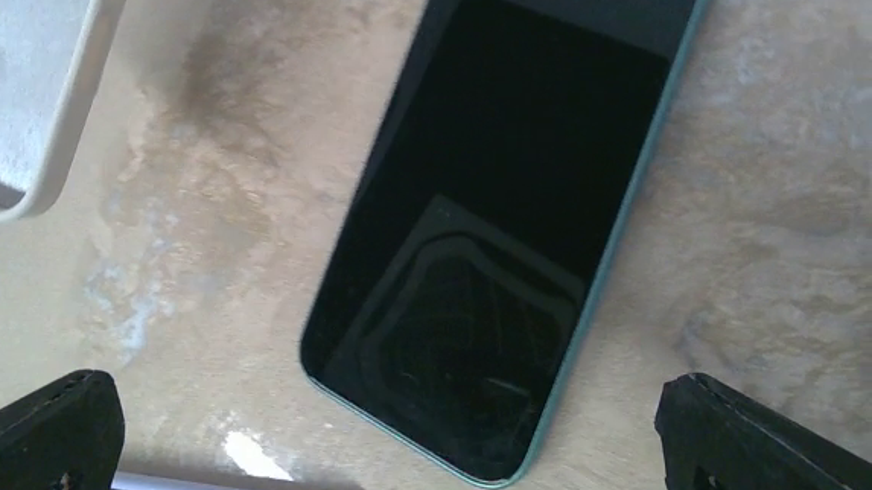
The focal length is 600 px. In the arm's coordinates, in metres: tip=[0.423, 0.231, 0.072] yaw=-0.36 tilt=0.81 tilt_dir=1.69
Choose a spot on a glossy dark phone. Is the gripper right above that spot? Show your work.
Glossy dark phone: at (522, 157)
Where the gripper would land: (491, 387)
Gap right in the image ≈ 0.011 m
Gap up in the image ≈ 0.055 m
Image right, in the arm's axes = (cos(yaw), sin(yaw)) = (cos(-0.36), sin(-0.36)) = (0.936, -0.352)
Image up, in the arm's axes = (-sin(yaw), cos(yaw)) = (0.352, 0.936)
Move = gap right × image right + gap up × image up = 0.011 × (0.936, -0.352) + 0.055 × (0.352, 0.936) = (0.030, 0.048) m
Goal = tip + move = (0.423, 0.231) + (0.030, 0.048) = (0.453, 0.279) m
Distance to move = √(0.030² + 0.048²) = 0.057 m
Lined up (within 0.02 m)? 0.057 ≥ 0.02, so no
